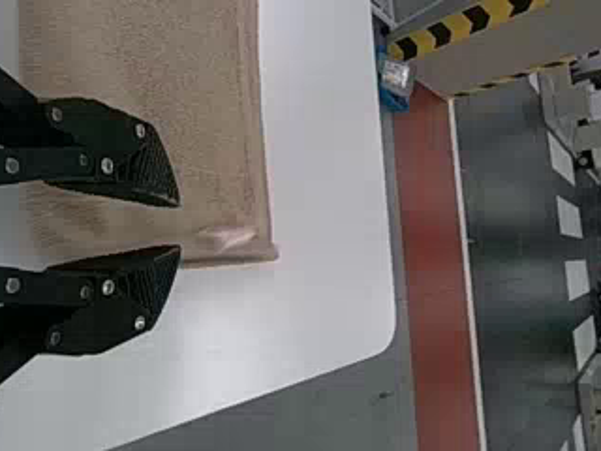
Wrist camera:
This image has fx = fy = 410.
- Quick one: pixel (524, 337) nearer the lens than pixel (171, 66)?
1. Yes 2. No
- 2
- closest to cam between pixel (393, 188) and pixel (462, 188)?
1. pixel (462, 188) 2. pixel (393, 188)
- 2
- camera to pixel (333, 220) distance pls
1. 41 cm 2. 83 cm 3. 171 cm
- 1
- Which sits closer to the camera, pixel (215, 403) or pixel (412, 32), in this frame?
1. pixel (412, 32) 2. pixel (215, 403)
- 2
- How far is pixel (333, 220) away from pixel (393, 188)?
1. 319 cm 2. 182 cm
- 2
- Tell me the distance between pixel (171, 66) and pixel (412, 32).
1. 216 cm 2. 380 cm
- 1
